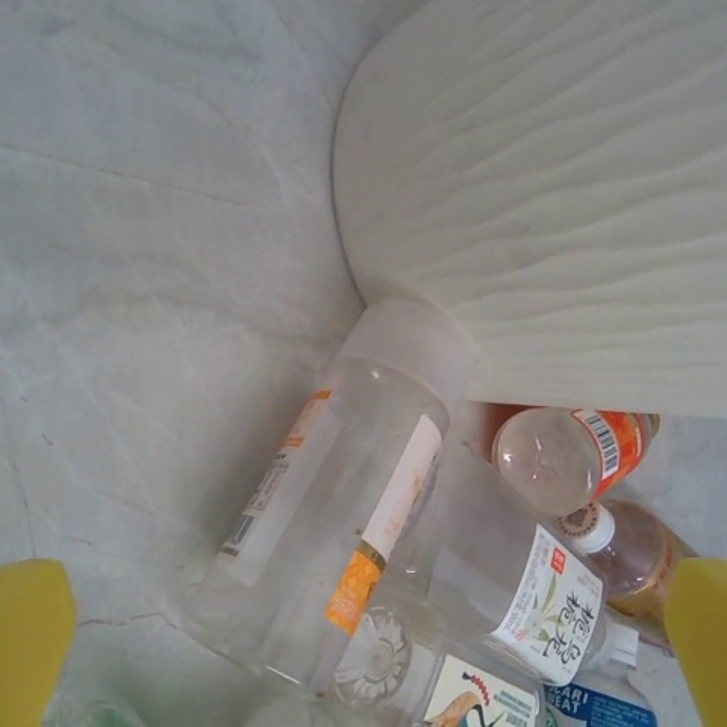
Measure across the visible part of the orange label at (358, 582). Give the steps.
True size ≈ 2.5 cm
Edge pixels: (338, 624), (371, 557)
Apparent size = √((371 − 338)² + (624 − 557)²) = 75 px
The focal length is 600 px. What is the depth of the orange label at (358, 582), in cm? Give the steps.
Distance = focal length × true size / apparent size = 600 × 2.5 / 75 = 20.0 cm
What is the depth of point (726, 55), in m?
0.146
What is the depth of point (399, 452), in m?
0.227
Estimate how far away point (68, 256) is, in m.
0.205
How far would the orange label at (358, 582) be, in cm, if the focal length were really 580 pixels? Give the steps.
Distance = focal length × true size / apparent size = 580 × 2.5 / 75 = 19.3 cm
